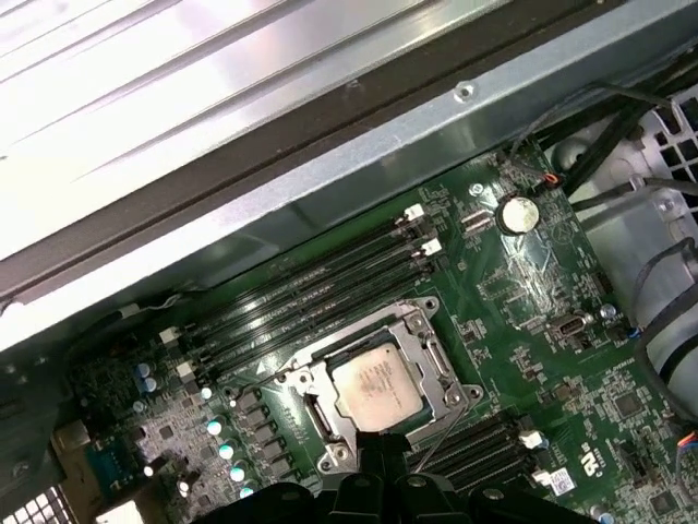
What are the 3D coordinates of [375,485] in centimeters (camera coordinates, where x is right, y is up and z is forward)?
(0.7, -5.5, 10.9)

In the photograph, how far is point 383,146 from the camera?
9.8 centimetres

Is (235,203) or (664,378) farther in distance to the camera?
(664,378)

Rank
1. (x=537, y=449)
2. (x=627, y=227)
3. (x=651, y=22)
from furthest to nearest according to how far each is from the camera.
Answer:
(x=627, y=227) > (x=537, y=449) > (x=651, y=22)

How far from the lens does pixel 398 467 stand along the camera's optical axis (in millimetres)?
127

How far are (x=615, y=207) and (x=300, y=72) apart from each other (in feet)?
0.690

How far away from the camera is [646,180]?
0.252 meters

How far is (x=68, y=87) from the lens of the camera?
0.275 meters

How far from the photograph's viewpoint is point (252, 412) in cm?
24.0

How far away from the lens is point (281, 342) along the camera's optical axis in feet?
0.804

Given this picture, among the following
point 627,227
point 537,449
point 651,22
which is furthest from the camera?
point 627,227

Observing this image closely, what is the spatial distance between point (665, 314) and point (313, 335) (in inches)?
6.87

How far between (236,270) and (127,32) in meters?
0.174

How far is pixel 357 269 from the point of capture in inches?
9.62

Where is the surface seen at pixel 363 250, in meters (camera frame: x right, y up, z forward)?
(0.009, 0.010, 0.244)

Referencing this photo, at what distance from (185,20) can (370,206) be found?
17.3 centimetres

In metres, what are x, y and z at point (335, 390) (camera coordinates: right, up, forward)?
(-0.007, -0.067, 0.238)

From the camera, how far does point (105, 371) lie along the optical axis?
249mm

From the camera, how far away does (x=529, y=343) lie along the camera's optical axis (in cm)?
24.3

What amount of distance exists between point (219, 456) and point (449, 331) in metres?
0.150

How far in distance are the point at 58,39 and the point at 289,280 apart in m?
0.219

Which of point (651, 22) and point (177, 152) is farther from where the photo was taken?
point (177, 152)
